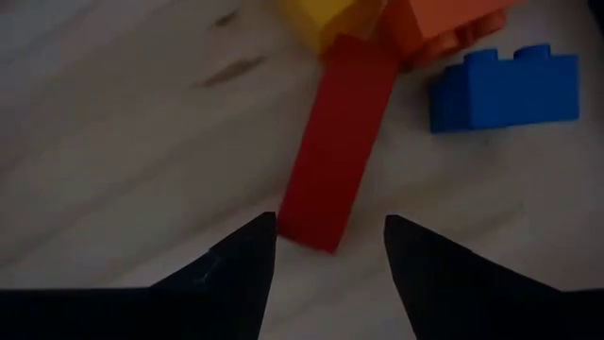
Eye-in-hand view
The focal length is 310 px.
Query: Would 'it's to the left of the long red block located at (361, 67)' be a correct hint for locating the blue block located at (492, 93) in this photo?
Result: no
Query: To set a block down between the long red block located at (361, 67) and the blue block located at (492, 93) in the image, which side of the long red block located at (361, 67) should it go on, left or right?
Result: right
